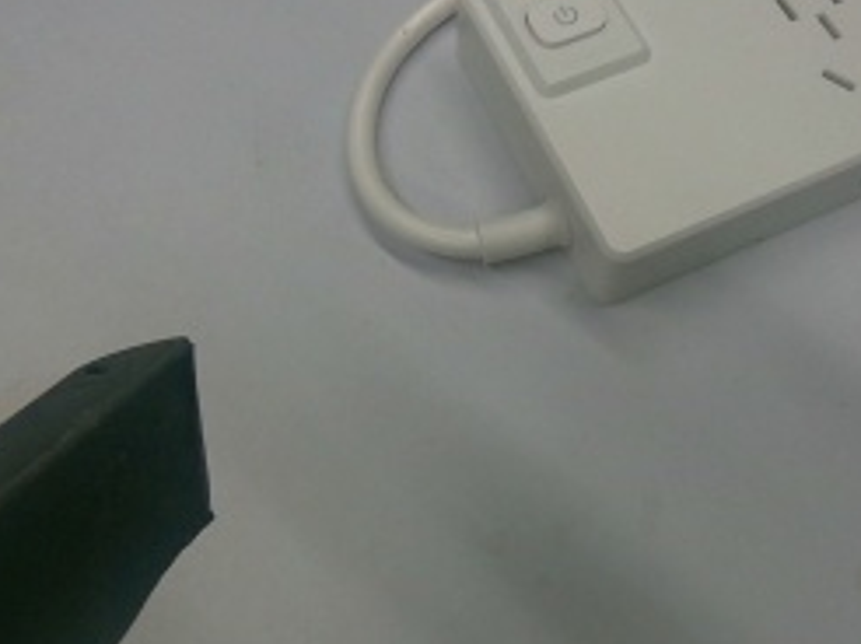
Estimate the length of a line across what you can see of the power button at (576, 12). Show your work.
Physical size ≈ 1.8 cm
Edge pixels: (533, 30), (601, 3)
Size in pixels = sqrt((601 - 533)^2 + (30 - 3)^2) = 73 px
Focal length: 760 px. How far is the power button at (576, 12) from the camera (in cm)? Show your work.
Depth = focal length * physical size / size in pixels = 760 * 1.8 / 73 = 18.7 cm
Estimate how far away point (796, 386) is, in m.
0.175
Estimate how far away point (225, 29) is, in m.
0.211
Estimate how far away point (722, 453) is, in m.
0.169
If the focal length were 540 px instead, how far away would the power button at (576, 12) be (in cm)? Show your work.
Depth = focal length * physical size / size in pixels = 540 * 1.8 / 73 = 13.3 cm
